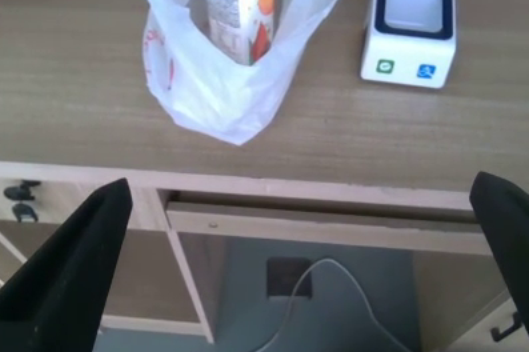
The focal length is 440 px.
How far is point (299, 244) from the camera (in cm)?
118.2
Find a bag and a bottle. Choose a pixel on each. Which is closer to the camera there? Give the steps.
Bag: pixel (219, 95), depth ≈ 37.1 cm
Bottle: pixel (236, 16), depth ≈ 43.6 cm
Depths: 37.1 < 43.6
Answer: bag
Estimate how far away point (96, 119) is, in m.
0.475
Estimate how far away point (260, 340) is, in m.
1.048
